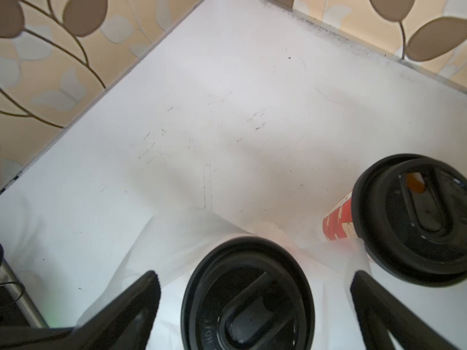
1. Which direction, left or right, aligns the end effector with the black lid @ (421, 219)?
Right, no doubt.
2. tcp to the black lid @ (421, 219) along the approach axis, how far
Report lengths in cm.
Something like 4.5 centimeters.
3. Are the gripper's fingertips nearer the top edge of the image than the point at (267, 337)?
Yes.
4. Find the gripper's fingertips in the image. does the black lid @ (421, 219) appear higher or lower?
The black lid @ (421, 219) is higher in the image.
